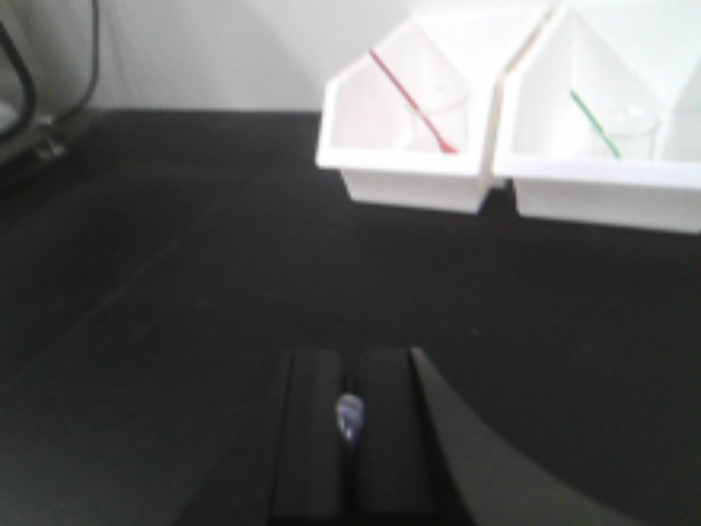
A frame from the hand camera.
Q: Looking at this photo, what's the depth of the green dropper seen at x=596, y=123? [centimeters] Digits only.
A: 40.6
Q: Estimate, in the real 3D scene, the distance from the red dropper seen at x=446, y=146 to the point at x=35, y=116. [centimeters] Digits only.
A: 60.6
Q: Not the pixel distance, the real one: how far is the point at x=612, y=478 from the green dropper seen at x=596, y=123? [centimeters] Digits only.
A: 25.5
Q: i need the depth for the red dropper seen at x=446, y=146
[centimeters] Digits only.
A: 51.5
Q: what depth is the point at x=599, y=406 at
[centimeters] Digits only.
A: 30.1
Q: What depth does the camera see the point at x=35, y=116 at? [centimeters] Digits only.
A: 77.4
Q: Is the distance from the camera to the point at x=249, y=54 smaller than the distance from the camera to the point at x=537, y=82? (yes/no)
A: No.
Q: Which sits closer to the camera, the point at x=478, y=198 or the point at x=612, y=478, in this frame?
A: point at x=612, y=478
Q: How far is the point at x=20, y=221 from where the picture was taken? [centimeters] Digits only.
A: 63.8
